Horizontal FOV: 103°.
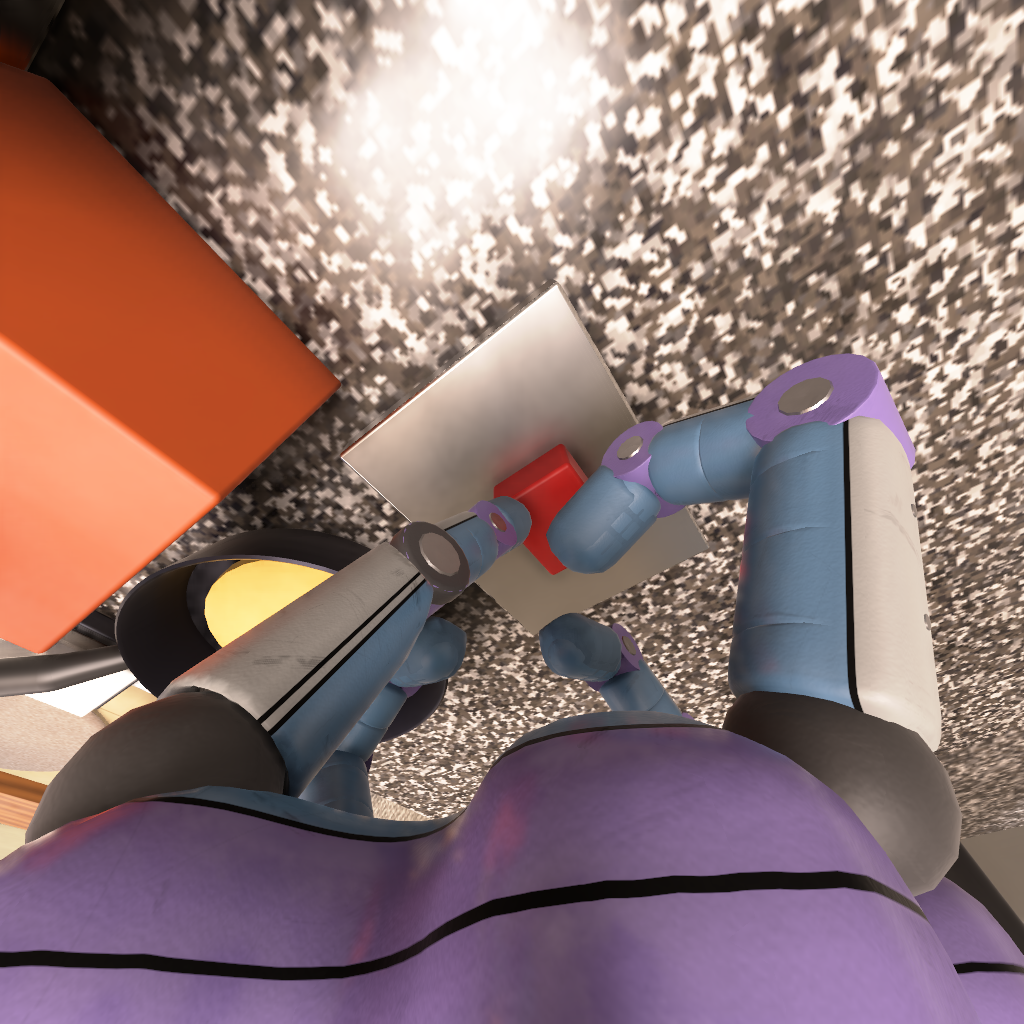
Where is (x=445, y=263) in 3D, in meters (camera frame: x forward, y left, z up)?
(0.160, 0.026, 0.098)

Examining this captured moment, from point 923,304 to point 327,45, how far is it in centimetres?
24.6

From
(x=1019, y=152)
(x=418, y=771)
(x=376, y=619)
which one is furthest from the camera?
(x=418, y=771)

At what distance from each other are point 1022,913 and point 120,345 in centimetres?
249.6

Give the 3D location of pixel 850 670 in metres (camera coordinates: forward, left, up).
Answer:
(0.047, -0.040, -0.019)

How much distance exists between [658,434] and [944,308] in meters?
0.18

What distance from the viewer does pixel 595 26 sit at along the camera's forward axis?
0.13m

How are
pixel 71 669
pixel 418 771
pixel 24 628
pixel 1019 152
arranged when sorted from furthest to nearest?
pixel 418 771, pixel 71 669, pixel 1019 152, pixel 24 628

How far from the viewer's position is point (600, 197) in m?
0.15

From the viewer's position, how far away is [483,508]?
13.9cm

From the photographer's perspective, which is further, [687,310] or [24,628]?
[687,310]

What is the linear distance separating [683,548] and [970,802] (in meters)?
0.62

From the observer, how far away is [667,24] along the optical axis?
12.6 cm

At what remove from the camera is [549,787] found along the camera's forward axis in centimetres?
2.8

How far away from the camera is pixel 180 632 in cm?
25.3

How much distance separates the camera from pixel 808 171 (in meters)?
0.15

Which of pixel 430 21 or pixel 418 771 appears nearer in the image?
pixel 430 21

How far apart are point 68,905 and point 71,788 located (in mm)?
15

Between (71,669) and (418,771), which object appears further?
(418,771)

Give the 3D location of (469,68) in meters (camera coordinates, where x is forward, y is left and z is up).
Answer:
(0.130, 0.014, 0.143)

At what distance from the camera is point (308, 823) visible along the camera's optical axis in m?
0.04

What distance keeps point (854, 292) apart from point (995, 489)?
0.537ft

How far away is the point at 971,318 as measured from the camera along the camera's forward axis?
178 mm
